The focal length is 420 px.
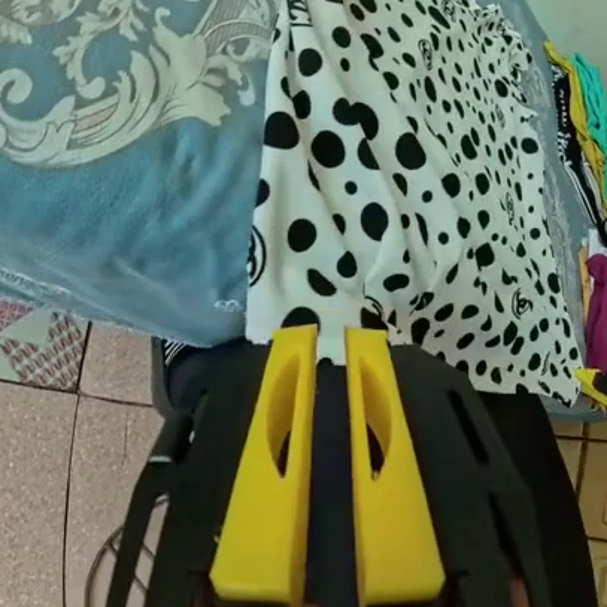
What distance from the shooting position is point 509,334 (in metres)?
0.547

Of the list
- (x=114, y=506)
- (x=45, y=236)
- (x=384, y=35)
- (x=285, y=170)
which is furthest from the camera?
(x=114, y=506)

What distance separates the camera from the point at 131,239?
27.6 cm

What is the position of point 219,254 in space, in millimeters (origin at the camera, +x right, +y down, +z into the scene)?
(-62, -37, 310)

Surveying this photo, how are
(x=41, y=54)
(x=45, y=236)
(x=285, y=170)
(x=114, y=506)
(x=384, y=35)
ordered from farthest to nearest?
1. (x=114, y=506)
2. (x=384, y=35)
3. (x=285, y=170)
4. (x=45, y=236)
5. (x=41, y=54)

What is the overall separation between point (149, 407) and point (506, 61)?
43.23 inches

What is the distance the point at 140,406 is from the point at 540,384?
83.4 cm

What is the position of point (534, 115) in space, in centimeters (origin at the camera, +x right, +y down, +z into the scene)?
(50.3, -42.9, 79.6)

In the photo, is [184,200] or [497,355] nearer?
[184,200]

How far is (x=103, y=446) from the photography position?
2.757 feet

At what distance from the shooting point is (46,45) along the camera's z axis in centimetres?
20.8

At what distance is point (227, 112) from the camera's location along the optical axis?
29.4 cm

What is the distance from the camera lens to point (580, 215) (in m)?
1.079

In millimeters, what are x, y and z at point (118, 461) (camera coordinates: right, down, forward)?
(-427, 350, 856)

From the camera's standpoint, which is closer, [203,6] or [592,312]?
[203,6]

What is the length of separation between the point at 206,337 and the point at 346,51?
389 millimetres

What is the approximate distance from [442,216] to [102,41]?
0.348 metres

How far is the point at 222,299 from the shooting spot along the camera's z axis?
36.8 cm

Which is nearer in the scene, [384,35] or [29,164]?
[29,164]

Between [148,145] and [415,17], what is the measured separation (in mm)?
489

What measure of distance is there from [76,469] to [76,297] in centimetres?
58.8

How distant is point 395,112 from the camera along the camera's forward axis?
39.9 cm

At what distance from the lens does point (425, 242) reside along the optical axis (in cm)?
40.7
